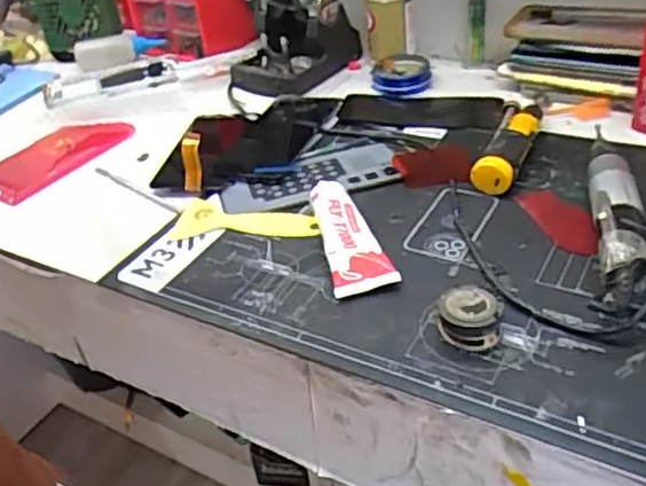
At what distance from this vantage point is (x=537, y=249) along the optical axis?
50.6 centimetres

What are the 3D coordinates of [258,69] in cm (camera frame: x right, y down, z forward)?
(-6.8, -18.1, 72.9)

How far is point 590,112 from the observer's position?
0.667 metres

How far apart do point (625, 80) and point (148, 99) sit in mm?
473

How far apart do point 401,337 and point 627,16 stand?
1.351ft

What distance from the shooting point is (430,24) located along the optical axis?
0.757 metres

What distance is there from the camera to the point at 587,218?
1.712 feet

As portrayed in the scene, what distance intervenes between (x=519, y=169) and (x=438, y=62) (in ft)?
0.849

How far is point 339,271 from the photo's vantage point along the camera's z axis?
0.493 metres

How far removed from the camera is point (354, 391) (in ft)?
1.428

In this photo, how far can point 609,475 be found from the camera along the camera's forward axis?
365mm

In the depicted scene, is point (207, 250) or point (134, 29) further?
point (134, 29)

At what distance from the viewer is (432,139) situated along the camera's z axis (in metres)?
0.648

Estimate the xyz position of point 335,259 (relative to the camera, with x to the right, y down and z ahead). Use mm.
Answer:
(8, 12, 496)

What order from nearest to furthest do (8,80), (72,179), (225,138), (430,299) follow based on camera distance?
(430,299)
(72,179)
(8,80)
(225,138)

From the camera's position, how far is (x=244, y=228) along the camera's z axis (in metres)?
0.561

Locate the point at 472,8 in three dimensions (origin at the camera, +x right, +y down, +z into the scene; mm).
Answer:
(156, -244, 730)

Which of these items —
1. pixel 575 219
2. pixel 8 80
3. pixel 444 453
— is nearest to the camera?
pixel 444 453

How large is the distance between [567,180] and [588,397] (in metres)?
0.227

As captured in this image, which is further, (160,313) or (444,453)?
(160,313)

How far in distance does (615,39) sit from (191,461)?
0.975 m

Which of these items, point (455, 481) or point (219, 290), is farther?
point (219, 290)

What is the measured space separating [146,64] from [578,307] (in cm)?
55.7
